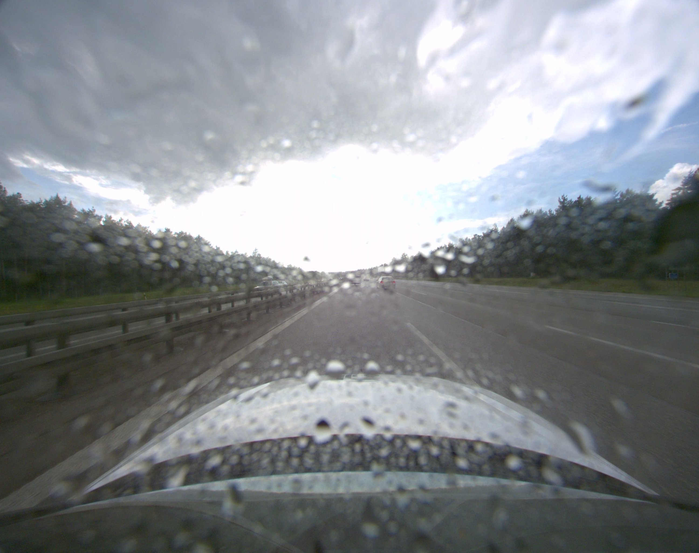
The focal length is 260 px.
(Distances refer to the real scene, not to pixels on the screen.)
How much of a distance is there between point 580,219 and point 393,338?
53152mm

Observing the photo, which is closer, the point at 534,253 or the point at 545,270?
the point at 534,253

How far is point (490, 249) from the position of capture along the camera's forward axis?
58601 millimetres

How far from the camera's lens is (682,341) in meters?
5.59

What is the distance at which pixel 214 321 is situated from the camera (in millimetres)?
6693

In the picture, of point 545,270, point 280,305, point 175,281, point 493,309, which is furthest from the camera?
point 175,281

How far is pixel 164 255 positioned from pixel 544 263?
7709 cm

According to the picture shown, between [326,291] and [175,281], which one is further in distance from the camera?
[175,281]

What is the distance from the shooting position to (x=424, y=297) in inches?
711

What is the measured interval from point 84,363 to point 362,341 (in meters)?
4.68

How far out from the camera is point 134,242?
5274 cm

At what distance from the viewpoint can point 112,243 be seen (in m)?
46.6

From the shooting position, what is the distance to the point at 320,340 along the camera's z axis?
20.6 ft

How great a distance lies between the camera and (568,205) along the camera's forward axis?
158ft

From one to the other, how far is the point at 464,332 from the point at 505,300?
34.0ft

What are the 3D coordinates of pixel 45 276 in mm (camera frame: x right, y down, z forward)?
(-54502, 239, 46154)

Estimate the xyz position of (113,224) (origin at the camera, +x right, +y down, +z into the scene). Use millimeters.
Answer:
(-43975, -9043, 47808)

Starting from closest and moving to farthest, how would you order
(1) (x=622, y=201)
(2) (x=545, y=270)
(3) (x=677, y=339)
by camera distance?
(3) (x=677, y=339) < (1) (x=622, y=201) < (2) (x=545, y=270)

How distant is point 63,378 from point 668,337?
11.3 m

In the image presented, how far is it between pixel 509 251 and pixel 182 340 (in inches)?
2524

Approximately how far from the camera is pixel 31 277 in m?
42.3

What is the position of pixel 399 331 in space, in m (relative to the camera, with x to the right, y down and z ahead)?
(1.23, 1.53, 7.13)
